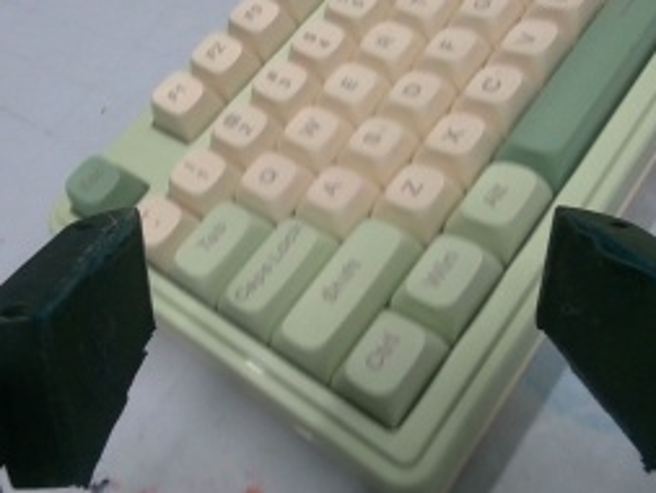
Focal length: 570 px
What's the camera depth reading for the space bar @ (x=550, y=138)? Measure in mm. Estimated at 137 millimeters.
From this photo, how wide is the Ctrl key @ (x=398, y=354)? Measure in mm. Just about 17 millimeters.
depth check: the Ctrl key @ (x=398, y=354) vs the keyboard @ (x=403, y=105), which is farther I think the keyboard.
